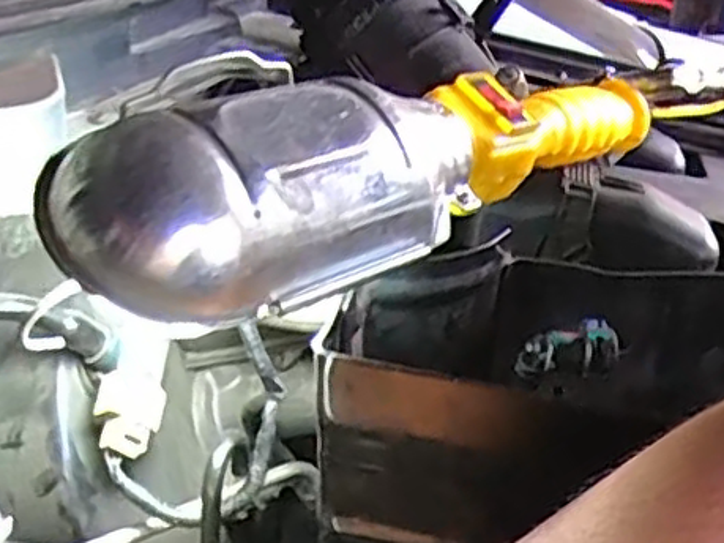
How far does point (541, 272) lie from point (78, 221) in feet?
0.653

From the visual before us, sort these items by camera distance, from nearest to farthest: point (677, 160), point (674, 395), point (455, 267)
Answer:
point (455, 267)
point (674, 395)
point (677, 160)

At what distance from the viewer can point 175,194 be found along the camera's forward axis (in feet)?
0.879

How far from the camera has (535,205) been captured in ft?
1.426

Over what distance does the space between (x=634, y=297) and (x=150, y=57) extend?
27.5 centimetres

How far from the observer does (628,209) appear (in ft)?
1.421

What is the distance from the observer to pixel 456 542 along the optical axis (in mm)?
328

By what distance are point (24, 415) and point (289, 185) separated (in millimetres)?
219

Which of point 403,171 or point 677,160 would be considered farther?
point 677,160

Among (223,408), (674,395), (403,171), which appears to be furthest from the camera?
(223,408)

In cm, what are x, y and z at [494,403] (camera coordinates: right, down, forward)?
(4.2, 4.2, 28.3)

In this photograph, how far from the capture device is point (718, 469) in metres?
0.221

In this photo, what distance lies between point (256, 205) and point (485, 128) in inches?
5.03

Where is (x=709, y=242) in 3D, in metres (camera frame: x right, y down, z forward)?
(0.170, -0.014, 0.433)

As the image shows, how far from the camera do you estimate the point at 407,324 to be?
14.30 inches

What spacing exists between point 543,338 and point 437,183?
73mm

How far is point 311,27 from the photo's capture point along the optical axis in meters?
0.581

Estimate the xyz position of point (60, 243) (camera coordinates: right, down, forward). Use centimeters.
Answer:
(-8.9, -0.8, 27.2)

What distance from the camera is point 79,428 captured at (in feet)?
1.399

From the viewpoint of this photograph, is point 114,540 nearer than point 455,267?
No

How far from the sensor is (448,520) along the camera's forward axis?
1.066 ft

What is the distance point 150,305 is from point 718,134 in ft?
1.639
